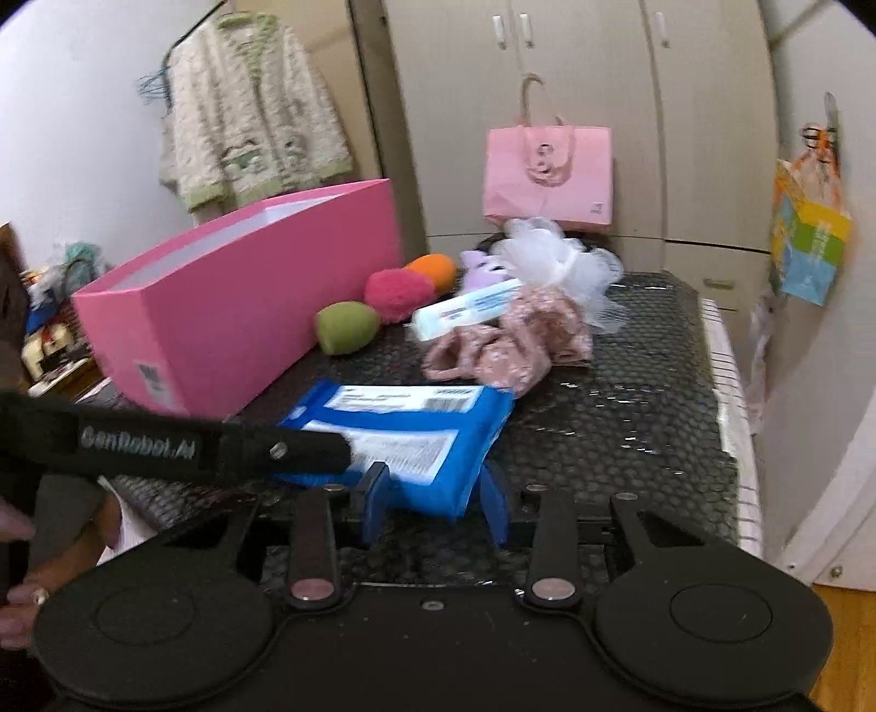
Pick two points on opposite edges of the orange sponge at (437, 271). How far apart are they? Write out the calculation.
Physical size ≈ 4.1 cm
Edges: (420, 257), (454, 285)
Size in pixels = sqrt((454 - 420)^2 + (285 - 257)^2) = 44 px
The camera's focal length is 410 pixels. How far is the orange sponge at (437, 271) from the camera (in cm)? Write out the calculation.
Depth = focal length * physical size / size in pixels = 410 * 4.1 / 44 = 38.2 cm
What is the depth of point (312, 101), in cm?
100.4
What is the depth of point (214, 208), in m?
0.946
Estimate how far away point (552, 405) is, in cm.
22.3
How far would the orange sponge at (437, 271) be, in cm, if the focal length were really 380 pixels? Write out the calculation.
Depth = focal length * physical size / size in pixels = 380 * 4.1 / 44 = 35.4 cm
